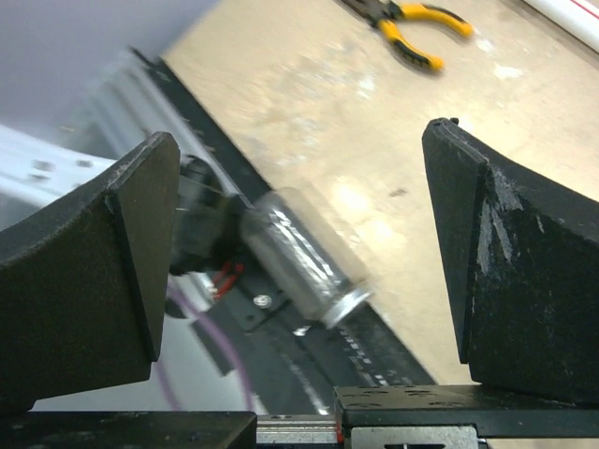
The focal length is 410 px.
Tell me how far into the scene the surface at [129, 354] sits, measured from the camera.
10.0 cm

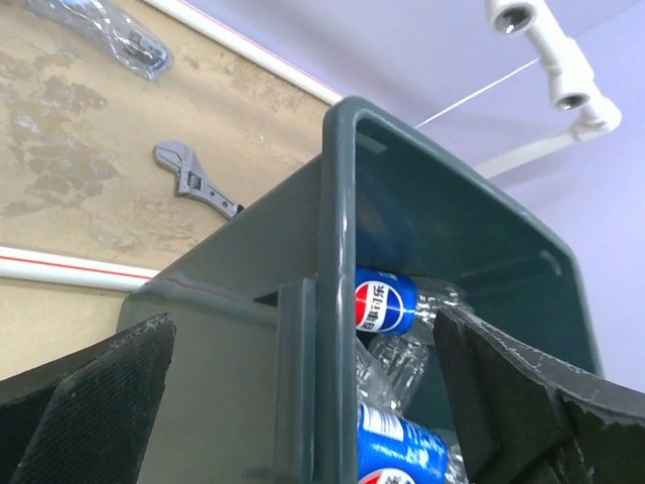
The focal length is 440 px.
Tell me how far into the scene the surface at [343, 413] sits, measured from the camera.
15.5 cm

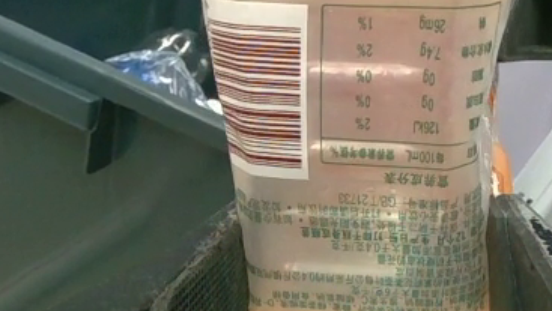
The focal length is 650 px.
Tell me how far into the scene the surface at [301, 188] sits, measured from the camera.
13.3 cm

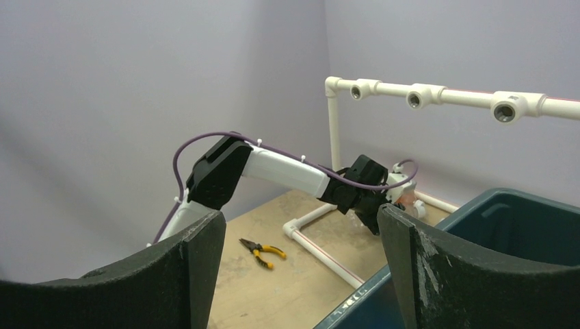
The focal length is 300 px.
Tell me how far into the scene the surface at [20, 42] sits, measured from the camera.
56.7 cm

